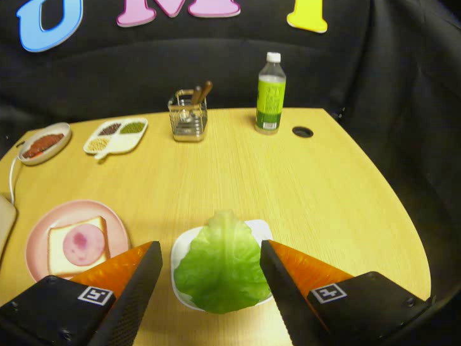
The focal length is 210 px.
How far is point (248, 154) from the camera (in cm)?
43.4
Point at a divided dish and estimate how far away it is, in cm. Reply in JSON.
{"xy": [116, 136], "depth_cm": 50.6}
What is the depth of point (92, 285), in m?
0.073
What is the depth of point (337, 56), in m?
0.584
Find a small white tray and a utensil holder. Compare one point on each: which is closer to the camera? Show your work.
Small white tray: pixel (181, 249), depth ≈ 25.9 cm
Utensil holder: pixel (188, 115), depth ≈ 44.4 cm
Comparison: 25.9 < 44.4
Closer to the camera: small white tray
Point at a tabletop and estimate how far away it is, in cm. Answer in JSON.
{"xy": [246, 178], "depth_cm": 37.4}
